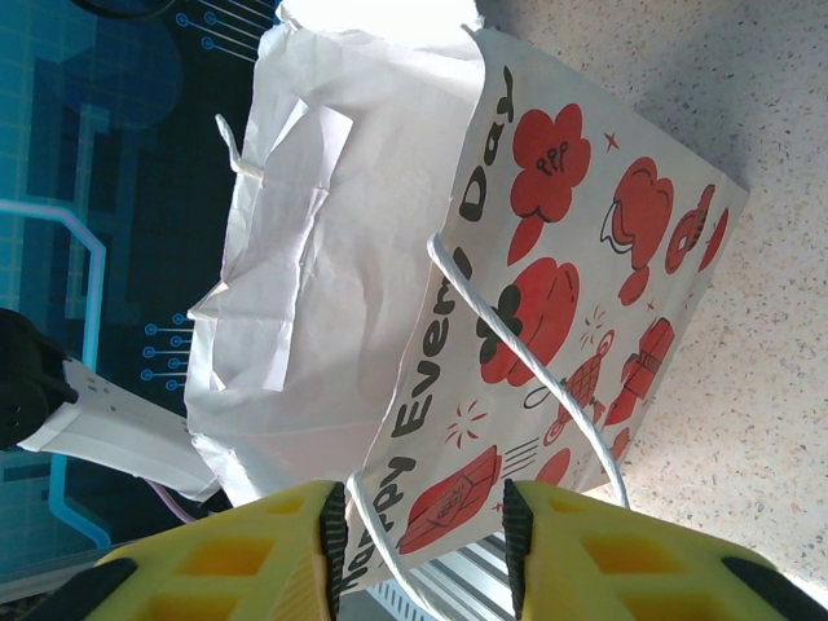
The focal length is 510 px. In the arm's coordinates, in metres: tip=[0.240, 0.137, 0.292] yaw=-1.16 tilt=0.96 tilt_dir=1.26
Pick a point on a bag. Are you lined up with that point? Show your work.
Bag: at (582, 220)
Where the gripper would land, going straight down: (787, 410)
Gap right in the image ≈ -0.024 m
Gap up in the image ≈ 0.080 m
Image right, in the arm's axes = (cos(yaw), sin(yaw)) = (cos(-1.16), sin(-1.16)) = (0.399, -0.917)
Image up, in the arm's axes = (-sin(yaw), cos(yaw)) = (0.917, 0.399)
Move = gap right × image right + gap up × image up = -0.024 × (0.399, -0.917) + 0.080 × (0.917, 0.399) = (0.064, 0.054) m
New position = tip + move = (0.240, 0.137) + (0.064, 0.054) = (0.304, 0.191) m
Length of the move = √(0.064² + 0.054²) = 0.084 m
Lined up (within 0.02 m)? 0.084 ≥ 0.02, so no
